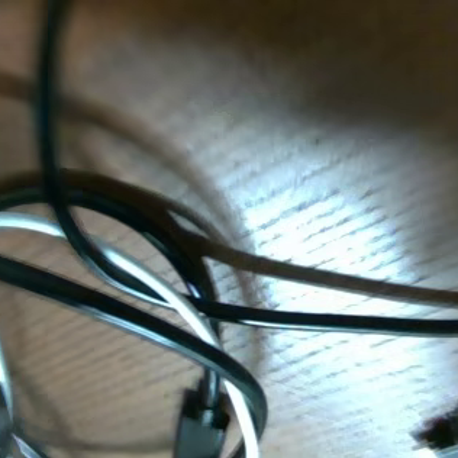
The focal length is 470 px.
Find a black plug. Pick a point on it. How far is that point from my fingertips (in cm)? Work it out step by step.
Where the fingertips would meet: at (228, 431), depth ≈ 9.5 cm
Black plug: at (199, 429), depth ≈ 13.7 cm
Forward = object depth - fingertip depth = 13.7 - 9.5 = 4.2 cm
Right of the fingertips ≈ -0.8 cm
Down from the fingertips ≈ 1.5 cm
Total distance = sqrt(forward^2 + right^2 + down^2) = sqrt(4.2^2 + (-0.8)^2 + 1.5^2) = 4.5 cm
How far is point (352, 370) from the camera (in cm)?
12.7
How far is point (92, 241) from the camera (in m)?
0.109
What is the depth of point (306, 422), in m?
0.140
